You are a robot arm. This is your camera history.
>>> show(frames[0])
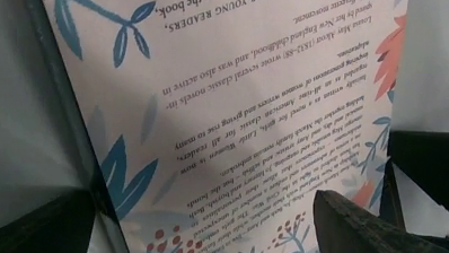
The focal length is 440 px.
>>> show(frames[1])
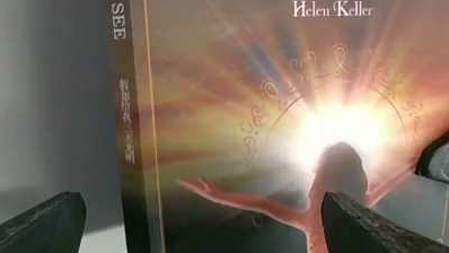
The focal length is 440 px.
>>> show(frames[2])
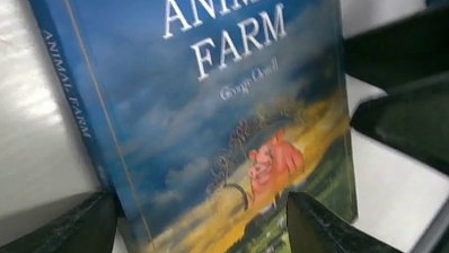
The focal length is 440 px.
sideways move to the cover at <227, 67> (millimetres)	right by 9
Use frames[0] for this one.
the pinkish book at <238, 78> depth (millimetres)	131
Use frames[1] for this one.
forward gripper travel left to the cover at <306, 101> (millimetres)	26
